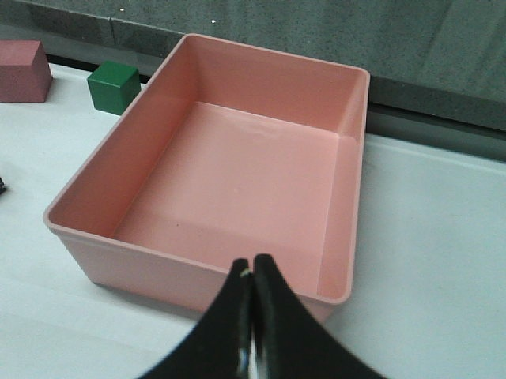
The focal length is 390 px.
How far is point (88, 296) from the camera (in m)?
0.352
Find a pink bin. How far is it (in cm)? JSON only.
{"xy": [231, 162], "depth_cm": 48.2}
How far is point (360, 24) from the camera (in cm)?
57.2
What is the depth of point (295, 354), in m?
0.067
